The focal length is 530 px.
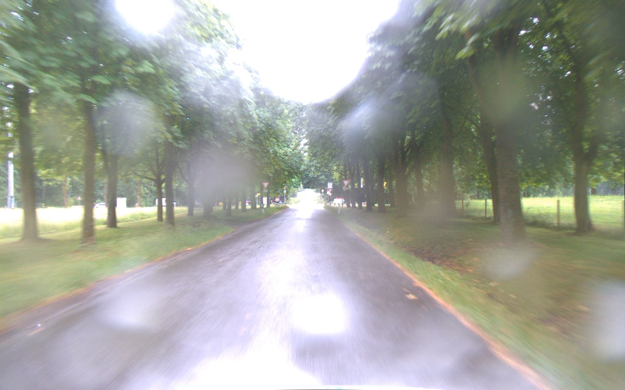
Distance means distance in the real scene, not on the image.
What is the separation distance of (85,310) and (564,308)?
754 centimetres

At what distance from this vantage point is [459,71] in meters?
23.2

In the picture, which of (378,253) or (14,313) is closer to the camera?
(14,313)

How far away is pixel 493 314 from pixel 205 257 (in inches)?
342

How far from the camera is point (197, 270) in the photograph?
1113 centimetres

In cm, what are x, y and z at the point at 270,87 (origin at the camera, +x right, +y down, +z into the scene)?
(-298, -628, 3321)

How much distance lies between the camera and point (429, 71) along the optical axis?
819 inches

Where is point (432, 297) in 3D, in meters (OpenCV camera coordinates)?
(1.78, 1.56, 8.17)

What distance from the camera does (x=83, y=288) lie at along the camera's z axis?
9.28 metres

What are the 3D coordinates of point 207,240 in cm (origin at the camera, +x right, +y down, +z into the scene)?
(-416, 176, 1992)

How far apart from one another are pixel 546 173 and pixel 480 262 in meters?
15.4

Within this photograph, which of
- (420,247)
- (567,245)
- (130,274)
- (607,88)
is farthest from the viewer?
(607,88)

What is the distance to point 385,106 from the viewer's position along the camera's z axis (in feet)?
97.6

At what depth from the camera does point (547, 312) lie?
8.85 metres

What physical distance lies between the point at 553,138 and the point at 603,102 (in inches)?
299

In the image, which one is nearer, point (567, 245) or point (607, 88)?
point (567, 245)

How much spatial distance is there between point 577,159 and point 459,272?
1086 centimetres

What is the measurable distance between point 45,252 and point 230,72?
421 inches

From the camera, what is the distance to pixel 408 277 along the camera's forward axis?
10.1m

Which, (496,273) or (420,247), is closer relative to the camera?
(496,273)

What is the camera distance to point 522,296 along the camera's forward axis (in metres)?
10.0

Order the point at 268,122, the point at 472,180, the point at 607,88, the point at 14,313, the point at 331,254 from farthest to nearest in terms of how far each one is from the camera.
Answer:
the point at 472,180
the point at 268,122
the point at 607,88
the point at 331,254
the point at 14,313

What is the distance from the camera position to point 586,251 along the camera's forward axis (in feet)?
46.1
